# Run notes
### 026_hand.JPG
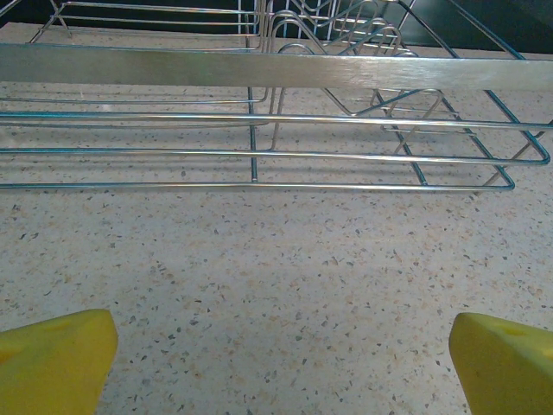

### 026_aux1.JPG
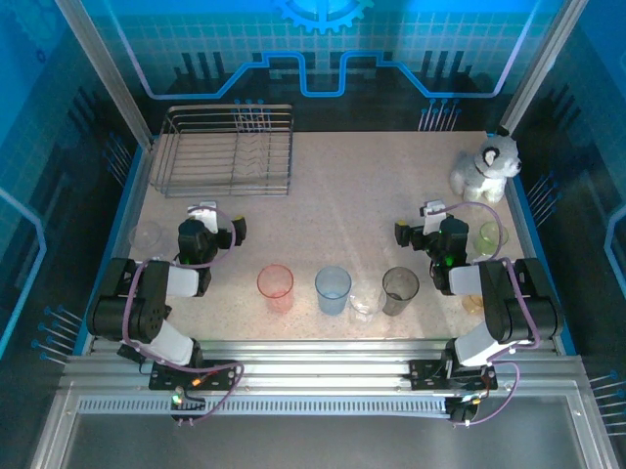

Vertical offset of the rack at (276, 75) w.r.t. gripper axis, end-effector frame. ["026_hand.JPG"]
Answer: Up 5.9 cm
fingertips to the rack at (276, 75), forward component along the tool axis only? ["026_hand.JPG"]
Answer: Around 7.7 cm
